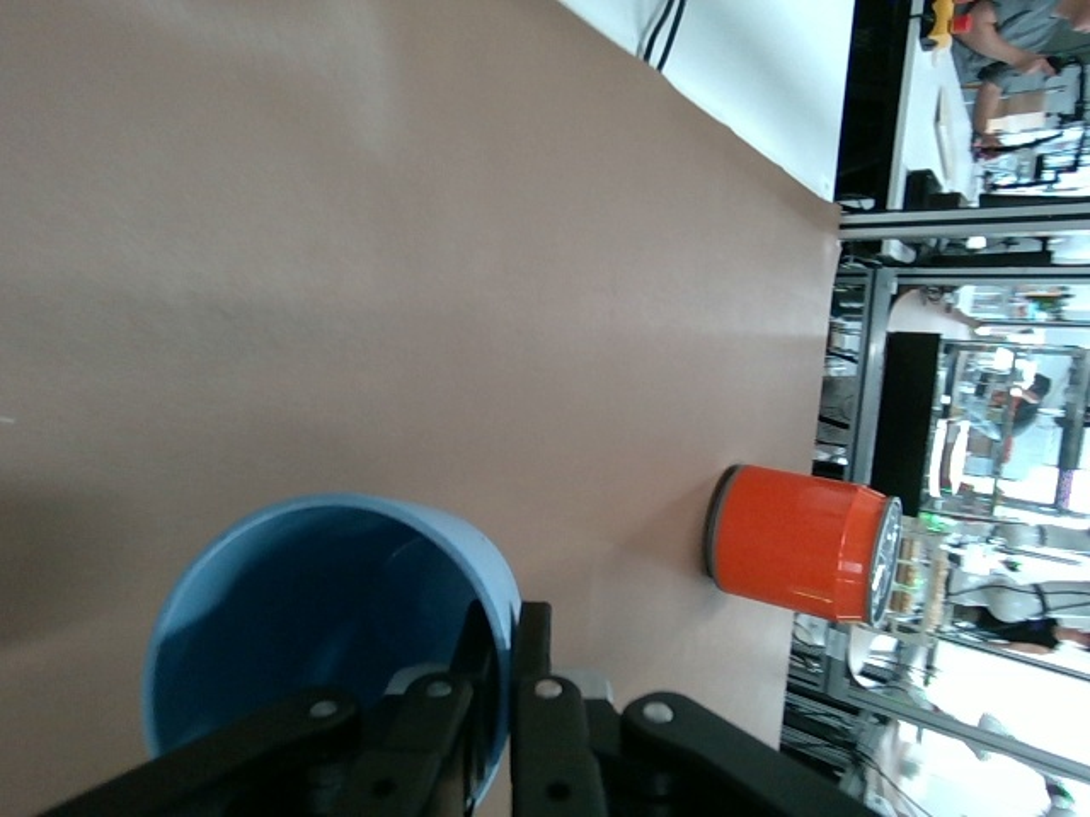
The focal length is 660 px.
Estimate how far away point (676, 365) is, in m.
0.742
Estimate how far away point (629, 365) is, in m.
0.657
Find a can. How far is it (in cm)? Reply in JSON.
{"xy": [797, 545], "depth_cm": 79.5}
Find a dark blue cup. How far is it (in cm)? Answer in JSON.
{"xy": [326, 632], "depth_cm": 19.8}
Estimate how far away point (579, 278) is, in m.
0.571
